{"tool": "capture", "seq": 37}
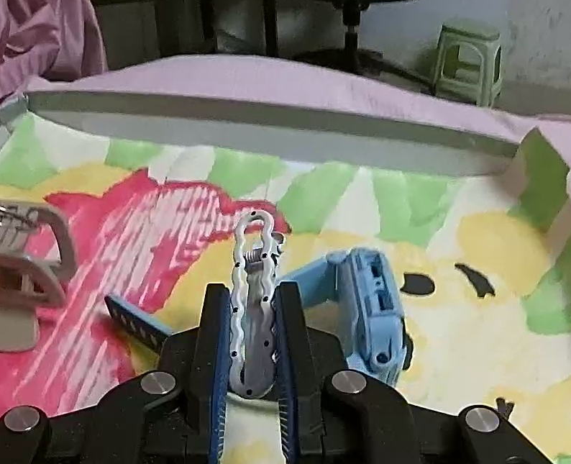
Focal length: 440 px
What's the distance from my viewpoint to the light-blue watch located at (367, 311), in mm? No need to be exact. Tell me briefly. Roughly 131 millimetres from the viewpoint.
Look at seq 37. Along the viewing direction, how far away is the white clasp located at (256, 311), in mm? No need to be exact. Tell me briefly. It's about 118 millimetres away.
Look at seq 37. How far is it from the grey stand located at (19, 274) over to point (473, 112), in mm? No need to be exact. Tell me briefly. Around 413 millimetres.
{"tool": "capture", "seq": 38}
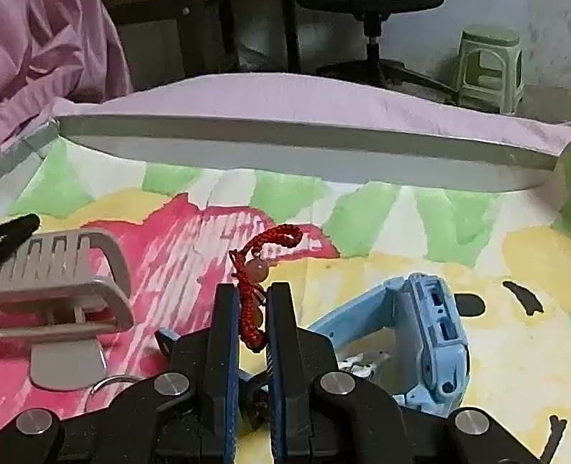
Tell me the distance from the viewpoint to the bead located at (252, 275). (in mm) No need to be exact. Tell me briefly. Roughly 142 millimetres.
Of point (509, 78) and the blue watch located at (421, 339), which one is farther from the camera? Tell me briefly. Point (509, 78) is further away.
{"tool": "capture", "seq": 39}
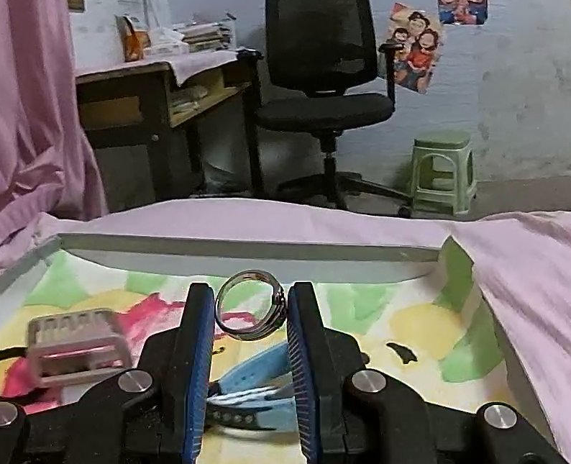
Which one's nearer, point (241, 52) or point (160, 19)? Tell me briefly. That would be point (241, 52).
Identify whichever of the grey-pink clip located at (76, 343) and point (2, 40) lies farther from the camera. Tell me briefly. Looks like point (2, 40).
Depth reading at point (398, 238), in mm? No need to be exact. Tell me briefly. The depth is 469 millimetres.
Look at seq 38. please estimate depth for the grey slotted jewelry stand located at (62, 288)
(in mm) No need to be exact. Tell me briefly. Somewhere near 131 millimetres.
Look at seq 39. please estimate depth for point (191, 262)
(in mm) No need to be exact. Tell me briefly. It's roughly 362 millimetres from the lens.
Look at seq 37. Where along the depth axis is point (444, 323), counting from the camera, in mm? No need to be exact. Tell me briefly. Around 179 millimetres.
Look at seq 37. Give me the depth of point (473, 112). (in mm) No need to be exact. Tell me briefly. I'd say 405 millimetres.
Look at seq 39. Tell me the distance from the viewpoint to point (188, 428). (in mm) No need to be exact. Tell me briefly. Its depth is about 73 millimetres.
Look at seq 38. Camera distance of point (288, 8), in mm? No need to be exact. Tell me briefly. Estimated at 1673 millimetres.
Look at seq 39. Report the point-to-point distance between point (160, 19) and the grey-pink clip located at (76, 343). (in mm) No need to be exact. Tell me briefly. That's roughly 1873 millimetres.
